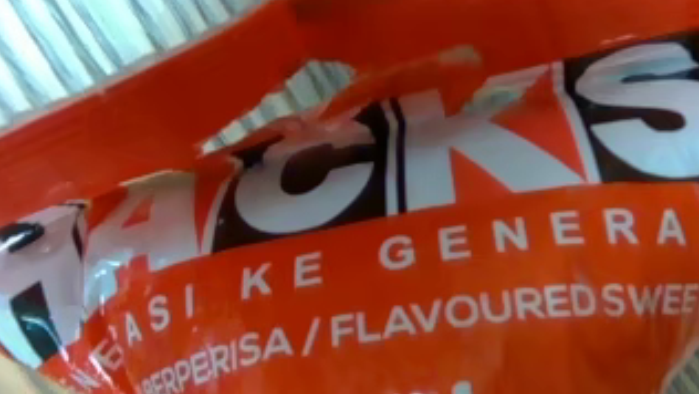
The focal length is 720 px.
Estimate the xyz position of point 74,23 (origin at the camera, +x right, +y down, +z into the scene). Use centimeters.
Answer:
(-5.5, -3.5, 15.2)

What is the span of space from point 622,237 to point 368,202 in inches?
1.01

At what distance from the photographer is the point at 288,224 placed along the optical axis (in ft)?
0.252

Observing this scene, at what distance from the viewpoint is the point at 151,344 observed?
78 millimetres

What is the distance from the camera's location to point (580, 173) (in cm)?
7.1

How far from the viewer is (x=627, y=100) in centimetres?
7.8

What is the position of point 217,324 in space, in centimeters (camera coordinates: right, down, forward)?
(-1.3, 1.3, 7.2)

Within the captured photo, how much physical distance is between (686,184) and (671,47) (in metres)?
0.022

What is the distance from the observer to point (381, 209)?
0.241 ft

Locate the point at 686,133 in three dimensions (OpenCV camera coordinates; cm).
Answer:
(3.6, -0.7, 7.4)

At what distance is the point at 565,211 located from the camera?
68 mm

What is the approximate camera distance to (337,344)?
66 millimetres

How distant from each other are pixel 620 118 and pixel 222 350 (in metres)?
0.048

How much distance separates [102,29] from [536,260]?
0.114 m

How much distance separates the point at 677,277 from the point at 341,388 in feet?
0.111

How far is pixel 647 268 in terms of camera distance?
6.5cm

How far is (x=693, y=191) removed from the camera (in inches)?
2.72
